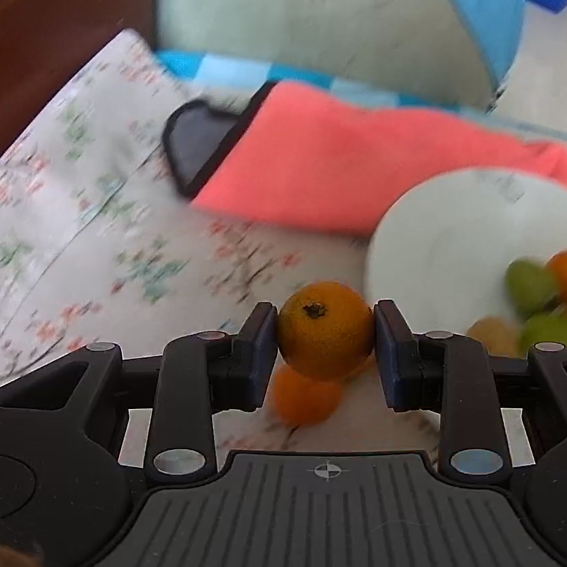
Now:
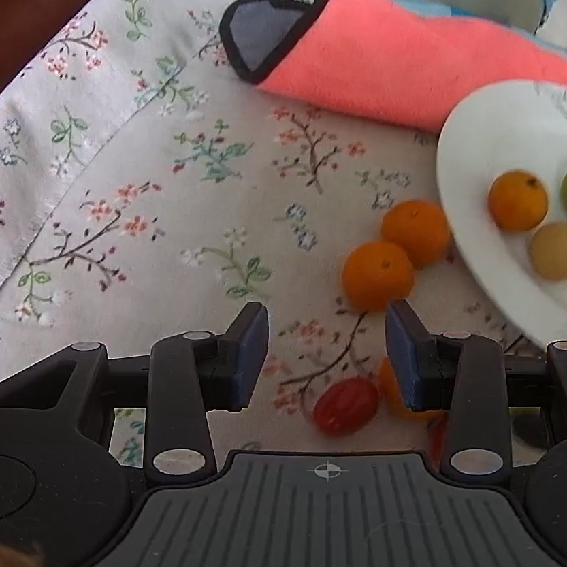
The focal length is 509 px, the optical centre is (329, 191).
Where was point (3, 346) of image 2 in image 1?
out of view
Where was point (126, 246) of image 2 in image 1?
hidden
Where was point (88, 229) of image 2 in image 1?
[35, 348]
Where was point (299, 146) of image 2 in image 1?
[234, 260]
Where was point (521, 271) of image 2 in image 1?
hidden
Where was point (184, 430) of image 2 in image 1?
on the gripper
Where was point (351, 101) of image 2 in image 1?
[283, 212]
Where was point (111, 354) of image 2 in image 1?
hidden
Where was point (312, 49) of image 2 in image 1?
[241, 162]
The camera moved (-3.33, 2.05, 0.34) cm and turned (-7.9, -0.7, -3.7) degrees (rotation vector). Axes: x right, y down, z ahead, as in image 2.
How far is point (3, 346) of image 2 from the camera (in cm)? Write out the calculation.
Same point in image 1: out of view, so can't triangulate
Depth ≈ 17.5 cm
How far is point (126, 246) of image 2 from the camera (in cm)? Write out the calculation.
Same point in image 1: hidden, so can't triangulate
Depth ≈ 21.4 cm
